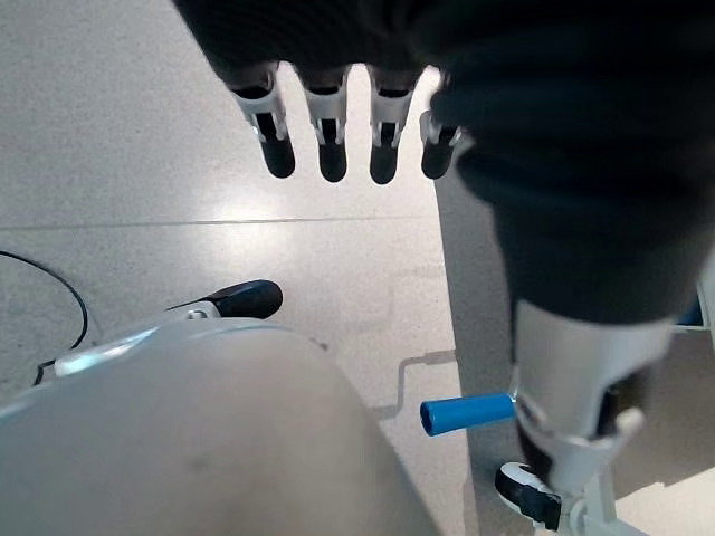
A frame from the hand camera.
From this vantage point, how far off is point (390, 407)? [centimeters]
58.5 cm.
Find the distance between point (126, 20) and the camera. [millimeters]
556 mm.
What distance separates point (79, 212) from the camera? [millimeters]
520 mm.
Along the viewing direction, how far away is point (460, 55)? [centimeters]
5.1 cm.
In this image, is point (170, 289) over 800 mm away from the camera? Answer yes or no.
No.
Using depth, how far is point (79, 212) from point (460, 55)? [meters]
0.645 m.
